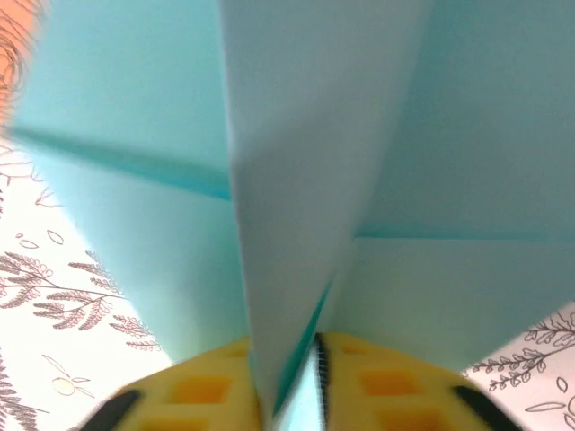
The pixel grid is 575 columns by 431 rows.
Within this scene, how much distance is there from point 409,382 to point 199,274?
5.8cm

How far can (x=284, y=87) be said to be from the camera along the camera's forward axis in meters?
0.076

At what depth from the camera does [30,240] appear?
10.3 cm

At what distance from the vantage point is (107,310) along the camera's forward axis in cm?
10.7

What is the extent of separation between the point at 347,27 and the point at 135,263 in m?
0.081

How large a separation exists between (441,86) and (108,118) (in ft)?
0.255

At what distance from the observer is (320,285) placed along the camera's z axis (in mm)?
90

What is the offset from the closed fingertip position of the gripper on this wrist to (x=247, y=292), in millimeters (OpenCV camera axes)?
(-13, -15, 0)

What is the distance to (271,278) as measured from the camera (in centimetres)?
9.1

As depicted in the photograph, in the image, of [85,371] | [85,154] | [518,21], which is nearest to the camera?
[518,21]

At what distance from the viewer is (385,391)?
7.2 centimetres

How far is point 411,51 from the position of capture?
71 millimetres

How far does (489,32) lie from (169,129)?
7.2 cm

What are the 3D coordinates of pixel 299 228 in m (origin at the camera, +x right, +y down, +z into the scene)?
(0.002, 0.003, 0.086)

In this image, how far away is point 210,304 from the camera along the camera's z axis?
0.098 meters

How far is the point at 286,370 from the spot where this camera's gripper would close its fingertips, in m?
0.006

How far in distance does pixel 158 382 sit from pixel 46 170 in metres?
0.067

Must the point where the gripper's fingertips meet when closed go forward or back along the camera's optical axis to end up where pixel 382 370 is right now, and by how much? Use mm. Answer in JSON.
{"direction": "back", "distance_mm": 23}

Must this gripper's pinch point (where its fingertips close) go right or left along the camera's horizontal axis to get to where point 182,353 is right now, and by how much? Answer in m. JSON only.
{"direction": "left", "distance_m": 0.034}

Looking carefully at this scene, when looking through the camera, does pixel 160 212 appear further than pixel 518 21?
Yes

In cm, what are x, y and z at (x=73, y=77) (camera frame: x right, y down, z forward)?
(-5.3, -3.4, 8.4)

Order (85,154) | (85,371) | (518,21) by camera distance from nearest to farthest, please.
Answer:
(518,21)
(85,154)
(85,371)

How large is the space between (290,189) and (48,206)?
0.070m

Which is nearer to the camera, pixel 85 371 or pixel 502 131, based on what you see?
pixel 502 131

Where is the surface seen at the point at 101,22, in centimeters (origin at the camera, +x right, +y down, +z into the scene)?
(-4.3, -4.4, 7.9)

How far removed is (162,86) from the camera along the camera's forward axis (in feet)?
0.267
